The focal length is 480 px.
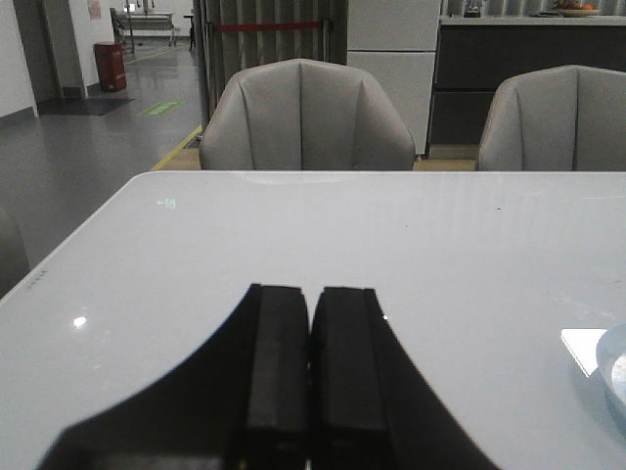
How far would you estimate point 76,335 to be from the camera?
471mm

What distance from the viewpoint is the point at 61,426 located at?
0.37 meters

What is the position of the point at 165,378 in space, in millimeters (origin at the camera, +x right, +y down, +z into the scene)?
(-23, 26, 76)

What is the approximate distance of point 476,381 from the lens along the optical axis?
16.02 inches

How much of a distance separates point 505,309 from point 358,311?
17.71 inches

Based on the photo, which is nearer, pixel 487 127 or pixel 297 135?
pixel 487 127

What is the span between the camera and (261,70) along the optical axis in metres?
1.17

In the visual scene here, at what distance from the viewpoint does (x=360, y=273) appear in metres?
0.57

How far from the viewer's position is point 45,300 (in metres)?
0.53

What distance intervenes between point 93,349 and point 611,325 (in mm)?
499

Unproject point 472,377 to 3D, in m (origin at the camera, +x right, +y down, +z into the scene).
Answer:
(0.136, 0.140, 0.412)

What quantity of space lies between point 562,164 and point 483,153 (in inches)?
8.53

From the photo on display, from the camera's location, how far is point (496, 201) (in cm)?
78.3

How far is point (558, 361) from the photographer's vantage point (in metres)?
0.43

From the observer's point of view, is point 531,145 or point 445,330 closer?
point 445,330

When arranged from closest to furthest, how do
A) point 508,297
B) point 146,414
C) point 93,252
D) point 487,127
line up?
point 146,414 → point 508,297 → point 93,252 → point 487,127

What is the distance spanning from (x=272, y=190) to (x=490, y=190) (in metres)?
0.38

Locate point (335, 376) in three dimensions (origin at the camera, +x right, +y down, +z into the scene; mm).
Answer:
(4, 28, 82)

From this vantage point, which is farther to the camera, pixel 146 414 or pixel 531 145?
pixel 531 145

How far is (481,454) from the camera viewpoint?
67 mm

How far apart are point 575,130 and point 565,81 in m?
0.11

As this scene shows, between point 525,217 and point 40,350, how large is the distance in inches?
25.30

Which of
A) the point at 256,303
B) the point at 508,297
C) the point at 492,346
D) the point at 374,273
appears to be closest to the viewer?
the point at 256,303
